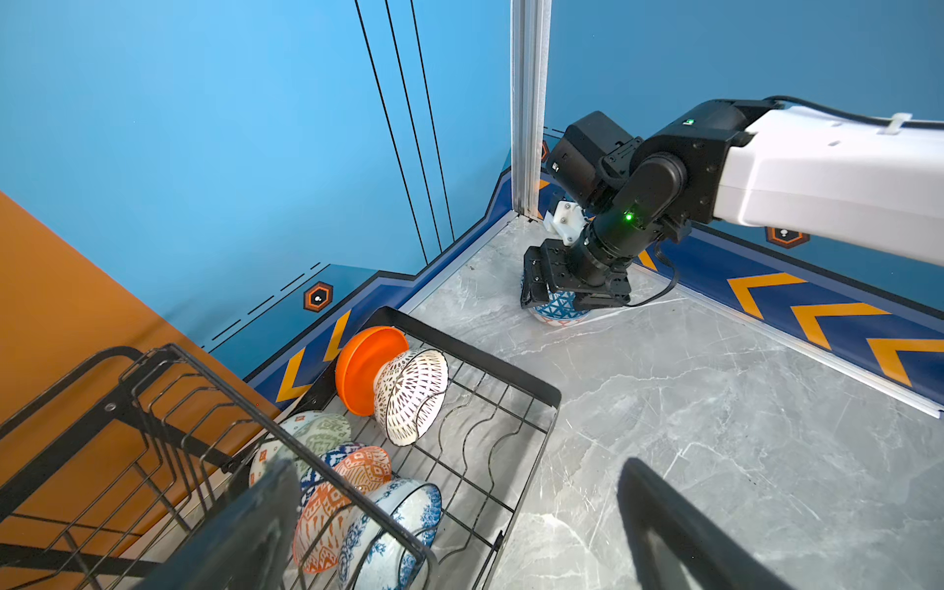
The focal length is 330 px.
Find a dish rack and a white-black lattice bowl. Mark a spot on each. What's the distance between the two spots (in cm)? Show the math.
Dish rack: pixel (126, 531), depth ≈ 38.2 cm
White-black lattice bowl: pixel (411, 382), depth ≈ 40.2 cm
Difference in the image plane ≈ 36.3 cm
Depth difference = 40.2 − 38.2 = 2.0 cm
Straight-line distance = √(difference in the image plane² + depth difference²) = √(36.3² + 2.0²) = 36.4 cm
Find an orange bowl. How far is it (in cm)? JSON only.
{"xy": [375, 345], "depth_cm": 43.1}
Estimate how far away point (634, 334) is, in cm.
49.3
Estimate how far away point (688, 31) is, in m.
0.397
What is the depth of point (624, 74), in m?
0.471
